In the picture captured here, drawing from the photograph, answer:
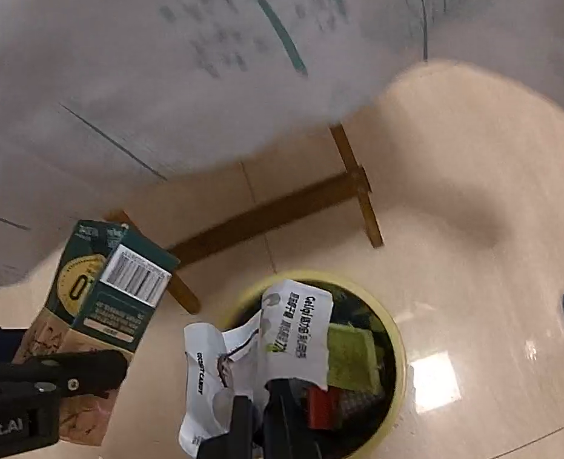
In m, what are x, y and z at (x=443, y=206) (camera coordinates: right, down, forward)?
(0.299, -0.054, 0.650)

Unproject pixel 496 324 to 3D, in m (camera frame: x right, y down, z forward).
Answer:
(0.370, 0.142, 0.545)

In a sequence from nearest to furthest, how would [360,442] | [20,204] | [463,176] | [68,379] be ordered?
1. [68,379]
2. [20,204]
3. [360,442]
4. [463,176]

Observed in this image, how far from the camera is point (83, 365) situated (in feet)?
0.414

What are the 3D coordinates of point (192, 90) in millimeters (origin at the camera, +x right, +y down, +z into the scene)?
(-45, -76, 185)

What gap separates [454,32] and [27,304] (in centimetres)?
121.9

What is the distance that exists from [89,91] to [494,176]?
0.695 m

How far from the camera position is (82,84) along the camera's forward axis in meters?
0.158

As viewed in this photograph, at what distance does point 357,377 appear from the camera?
51.8 cm

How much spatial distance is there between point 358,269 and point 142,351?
1.600ft

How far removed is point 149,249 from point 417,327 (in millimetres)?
537

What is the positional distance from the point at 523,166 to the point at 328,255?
0.445 metres

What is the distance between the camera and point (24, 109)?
0.153 meters

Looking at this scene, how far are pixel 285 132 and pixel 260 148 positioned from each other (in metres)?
0.020

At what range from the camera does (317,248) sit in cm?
69.7

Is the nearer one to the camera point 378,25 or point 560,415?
point 378,25

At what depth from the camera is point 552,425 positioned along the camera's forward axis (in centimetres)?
44.6

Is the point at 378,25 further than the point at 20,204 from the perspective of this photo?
No

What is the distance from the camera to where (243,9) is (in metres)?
0.149

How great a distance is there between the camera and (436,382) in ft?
1.782

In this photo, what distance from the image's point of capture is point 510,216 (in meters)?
0.602

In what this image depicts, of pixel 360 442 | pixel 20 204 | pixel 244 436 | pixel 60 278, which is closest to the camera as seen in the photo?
pixel 244 436

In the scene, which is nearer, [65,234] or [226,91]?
[226,91]
